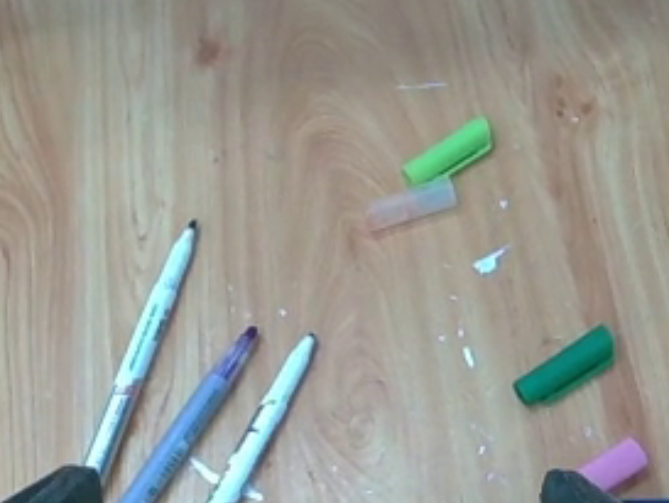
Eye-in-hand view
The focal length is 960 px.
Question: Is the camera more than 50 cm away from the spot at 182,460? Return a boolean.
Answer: False

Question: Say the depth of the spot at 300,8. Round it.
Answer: 47 cm.

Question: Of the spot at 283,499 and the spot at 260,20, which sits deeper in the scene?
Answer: The spot at 260,20.

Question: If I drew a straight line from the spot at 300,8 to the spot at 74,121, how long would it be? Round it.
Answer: 12 cm.

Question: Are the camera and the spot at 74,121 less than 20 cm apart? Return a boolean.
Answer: False

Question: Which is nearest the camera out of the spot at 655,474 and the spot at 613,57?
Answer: The spot at 655,474.

